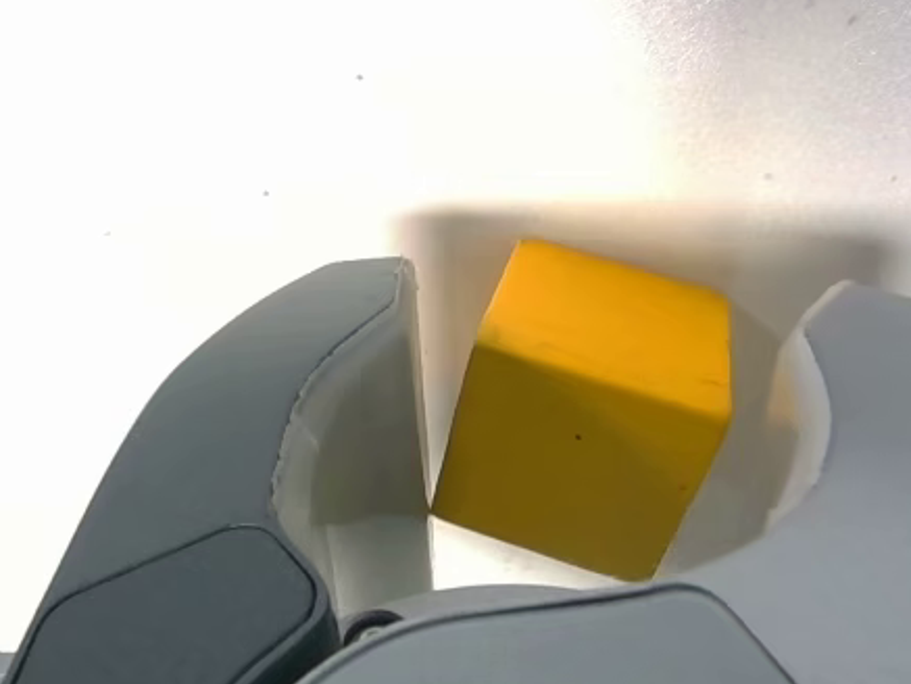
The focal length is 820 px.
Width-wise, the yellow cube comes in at 1.6 inches.
